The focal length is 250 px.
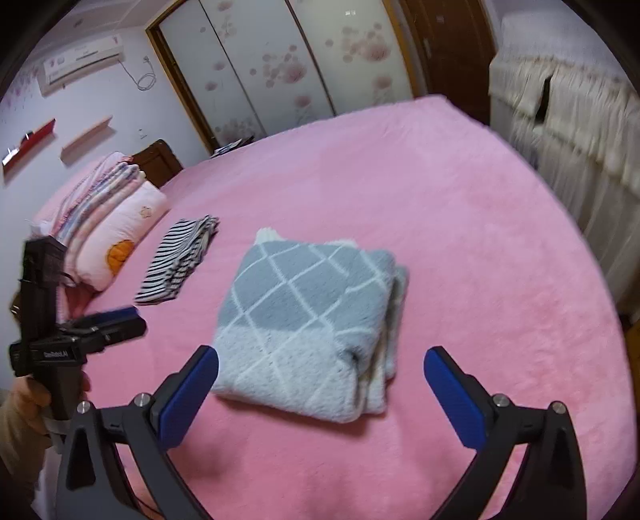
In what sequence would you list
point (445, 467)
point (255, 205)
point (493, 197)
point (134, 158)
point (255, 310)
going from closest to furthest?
point (445, 467), point (255, 310), point (493, 197), point (255, 205), point (134, 158)

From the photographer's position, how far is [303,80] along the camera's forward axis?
5.178 feet

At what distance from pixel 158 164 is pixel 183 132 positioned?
24.26 inches

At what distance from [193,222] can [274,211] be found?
0.30m

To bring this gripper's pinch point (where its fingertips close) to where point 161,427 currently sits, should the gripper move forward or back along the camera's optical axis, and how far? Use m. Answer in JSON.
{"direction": "back", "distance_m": 0.075}

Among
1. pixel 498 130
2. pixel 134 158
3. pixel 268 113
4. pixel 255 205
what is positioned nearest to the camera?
pixel 255 205

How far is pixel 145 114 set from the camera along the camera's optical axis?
1.40 metres

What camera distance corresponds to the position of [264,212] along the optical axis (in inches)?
24.21

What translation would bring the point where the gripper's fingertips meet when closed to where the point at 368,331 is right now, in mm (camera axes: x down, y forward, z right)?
(17, 97, 44)

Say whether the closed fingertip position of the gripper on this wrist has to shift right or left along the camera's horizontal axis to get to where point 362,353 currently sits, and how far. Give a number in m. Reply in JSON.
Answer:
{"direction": "right", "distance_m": 0.037}

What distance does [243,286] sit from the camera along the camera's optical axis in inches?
12.28

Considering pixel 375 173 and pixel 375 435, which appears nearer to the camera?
pixel 375 435

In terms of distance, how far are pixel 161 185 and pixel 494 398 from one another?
219.0 centimetres

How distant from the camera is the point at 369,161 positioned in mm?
618

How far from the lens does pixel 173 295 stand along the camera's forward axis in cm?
50.4

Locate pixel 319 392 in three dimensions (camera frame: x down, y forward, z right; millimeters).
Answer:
(108, 209, -2)

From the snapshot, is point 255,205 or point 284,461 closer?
point 284,461

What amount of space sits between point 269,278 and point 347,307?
4.43 inches

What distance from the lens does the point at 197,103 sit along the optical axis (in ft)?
6.05

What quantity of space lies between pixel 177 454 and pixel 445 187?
65.9cm

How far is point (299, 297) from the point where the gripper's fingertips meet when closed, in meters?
0.15

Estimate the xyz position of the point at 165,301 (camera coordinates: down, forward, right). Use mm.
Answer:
(64, 514, -384)

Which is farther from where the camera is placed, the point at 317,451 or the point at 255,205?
the point at 255,205

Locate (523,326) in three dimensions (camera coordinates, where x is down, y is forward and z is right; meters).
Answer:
(0.060, 0.211, 0.237)

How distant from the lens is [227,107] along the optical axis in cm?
186.9

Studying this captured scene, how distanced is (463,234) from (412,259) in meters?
0.10

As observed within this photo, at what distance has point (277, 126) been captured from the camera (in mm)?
1971
